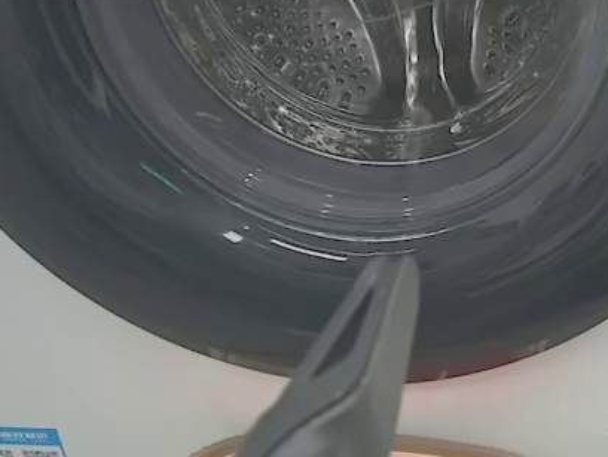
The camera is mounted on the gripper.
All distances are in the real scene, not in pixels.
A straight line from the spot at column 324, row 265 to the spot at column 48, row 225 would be 15.3 centimeters long.
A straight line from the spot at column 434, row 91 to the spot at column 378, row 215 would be 8.4 centimeters long.
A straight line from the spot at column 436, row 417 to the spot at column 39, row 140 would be 31.7 centimeters long.
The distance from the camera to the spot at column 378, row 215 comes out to 46.2 centimeters.
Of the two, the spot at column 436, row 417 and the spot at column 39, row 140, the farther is the spot at column 436, row 417.
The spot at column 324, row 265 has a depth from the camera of 46.0 centimeters.
